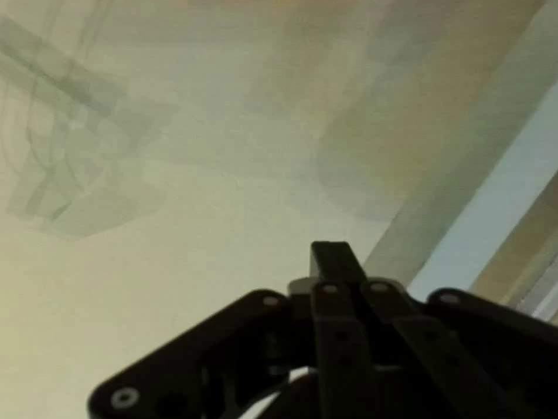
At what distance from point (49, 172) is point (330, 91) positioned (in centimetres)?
37.3

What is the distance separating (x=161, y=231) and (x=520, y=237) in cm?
44.8

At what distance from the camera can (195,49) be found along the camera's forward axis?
1.695ft

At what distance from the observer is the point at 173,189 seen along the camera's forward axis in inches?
21.48

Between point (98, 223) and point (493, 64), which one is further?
point (98, 223)

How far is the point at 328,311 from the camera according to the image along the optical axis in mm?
113

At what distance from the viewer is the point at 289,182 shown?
0.54 m

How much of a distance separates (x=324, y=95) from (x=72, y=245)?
0.38m

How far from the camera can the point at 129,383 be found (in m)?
0.09

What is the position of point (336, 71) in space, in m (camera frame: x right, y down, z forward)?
(0.068, -0.164, 0.517)

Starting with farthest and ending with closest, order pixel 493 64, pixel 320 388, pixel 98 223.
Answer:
pixel 98 223, pixel 493 64, pixel 320 388

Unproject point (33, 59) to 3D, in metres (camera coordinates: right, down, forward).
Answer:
(-0.306, -0.187, 0.523)

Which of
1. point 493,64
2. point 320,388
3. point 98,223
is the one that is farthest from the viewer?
point 98,223

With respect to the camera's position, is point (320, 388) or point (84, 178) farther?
point (84, 178)

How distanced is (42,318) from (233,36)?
457mm

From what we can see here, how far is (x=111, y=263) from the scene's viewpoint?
22.29 inches

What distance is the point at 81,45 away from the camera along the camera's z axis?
519 millimetres

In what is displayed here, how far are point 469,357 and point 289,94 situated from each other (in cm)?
46.4

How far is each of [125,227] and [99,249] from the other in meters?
0.05

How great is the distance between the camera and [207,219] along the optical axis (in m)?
0.55

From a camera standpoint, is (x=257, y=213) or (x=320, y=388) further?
(x=257, y=213)

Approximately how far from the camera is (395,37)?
51.0 cm

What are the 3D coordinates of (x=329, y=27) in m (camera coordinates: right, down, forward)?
(0.059, -0.213, 0.510)
